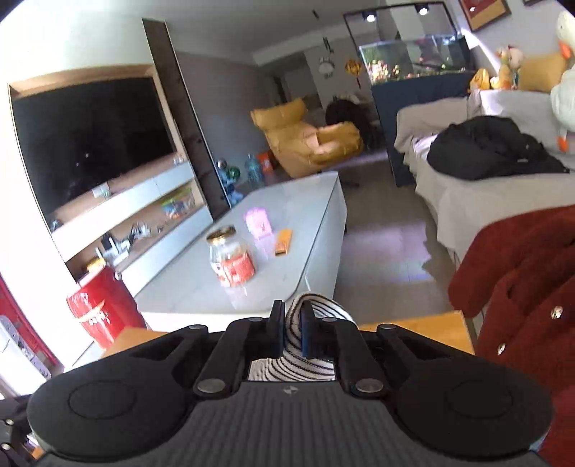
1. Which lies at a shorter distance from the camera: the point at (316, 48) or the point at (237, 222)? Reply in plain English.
The point at (237, 222) is closer.
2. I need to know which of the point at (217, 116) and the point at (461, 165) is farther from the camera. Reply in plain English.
The point at (217, 116) is deeper.
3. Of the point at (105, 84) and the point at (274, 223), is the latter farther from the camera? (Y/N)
N
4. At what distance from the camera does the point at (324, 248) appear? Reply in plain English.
0.92 metres.
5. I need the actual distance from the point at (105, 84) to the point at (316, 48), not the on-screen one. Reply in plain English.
Looks like 4.61 metres.
